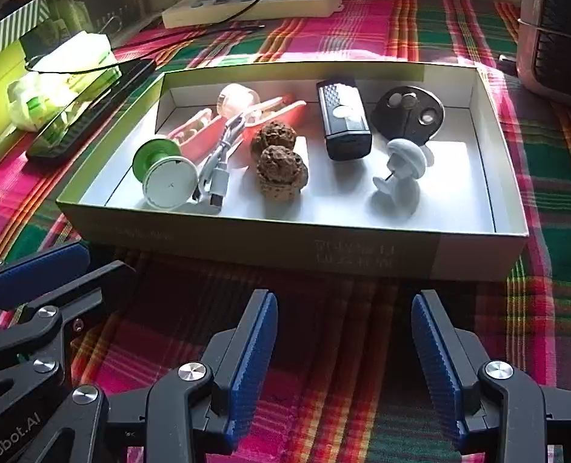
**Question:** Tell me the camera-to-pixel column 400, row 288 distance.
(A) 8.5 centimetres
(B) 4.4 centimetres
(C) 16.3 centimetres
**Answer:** C

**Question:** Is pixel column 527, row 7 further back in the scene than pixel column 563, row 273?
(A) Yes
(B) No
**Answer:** A

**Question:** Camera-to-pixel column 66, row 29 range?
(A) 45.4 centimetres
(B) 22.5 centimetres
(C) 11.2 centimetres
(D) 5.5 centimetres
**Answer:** A

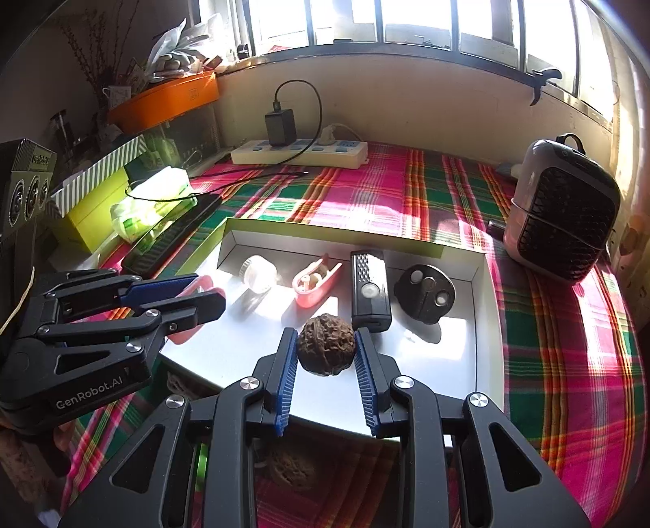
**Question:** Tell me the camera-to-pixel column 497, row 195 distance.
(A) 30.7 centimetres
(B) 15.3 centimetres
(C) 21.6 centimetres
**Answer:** A

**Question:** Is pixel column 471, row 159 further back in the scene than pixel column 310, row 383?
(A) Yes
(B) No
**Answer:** A

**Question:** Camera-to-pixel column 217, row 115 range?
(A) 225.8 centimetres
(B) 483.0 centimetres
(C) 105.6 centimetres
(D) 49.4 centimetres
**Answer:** D

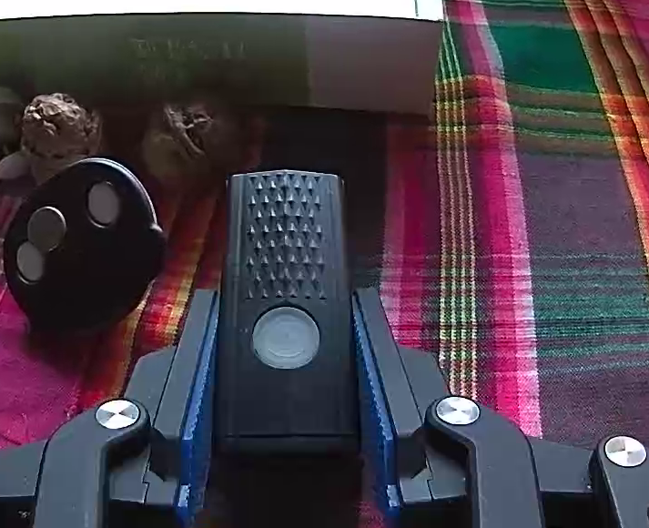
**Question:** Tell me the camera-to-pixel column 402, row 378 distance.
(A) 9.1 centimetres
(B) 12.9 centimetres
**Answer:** A

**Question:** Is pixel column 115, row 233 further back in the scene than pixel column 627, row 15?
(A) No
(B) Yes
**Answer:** A

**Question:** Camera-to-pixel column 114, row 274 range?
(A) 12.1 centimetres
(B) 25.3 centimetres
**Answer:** A

